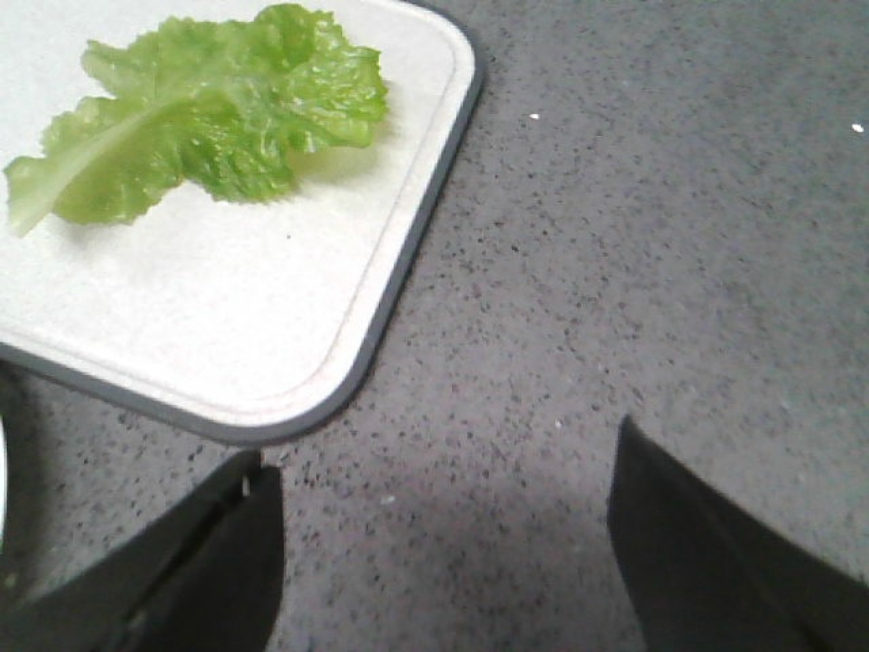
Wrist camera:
Sideways and up-down adjustment to point the claw at the lettuce at (212, 105) (millimetres)? Answer: Correction is 95 mm left and 52 mm up.
Determine if the end effector, advanced 120 mm along its pointing direction, would still be short of the lettuce at (212, 105). Answer: yep
